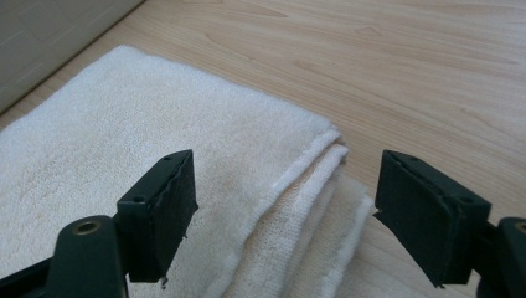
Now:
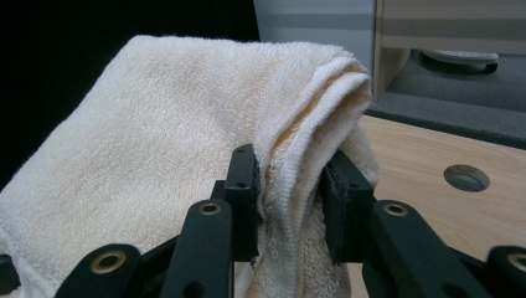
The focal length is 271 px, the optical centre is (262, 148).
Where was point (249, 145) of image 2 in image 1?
moved
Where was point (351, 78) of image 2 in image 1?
moved
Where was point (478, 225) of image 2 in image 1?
[396, 16]
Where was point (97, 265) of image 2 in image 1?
on the gripper
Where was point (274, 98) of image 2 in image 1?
moved
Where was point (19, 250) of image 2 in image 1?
out of view
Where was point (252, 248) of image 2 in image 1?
on the gripper
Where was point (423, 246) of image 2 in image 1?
on the gripper
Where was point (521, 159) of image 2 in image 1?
out of view
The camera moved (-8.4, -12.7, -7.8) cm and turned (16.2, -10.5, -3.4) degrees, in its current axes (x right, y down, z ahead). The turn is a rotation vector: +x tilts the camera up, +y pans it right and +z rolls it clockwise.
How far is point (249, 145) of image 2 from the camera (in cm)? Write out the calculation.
Match in image 1: it moved, so can't triangulate
Depth ≈ 9.2 cm
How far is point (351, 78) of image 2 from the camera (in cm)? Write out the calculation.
Match in image 1: it moved, so can't triangulate
Depth ≈ 7.8 cm
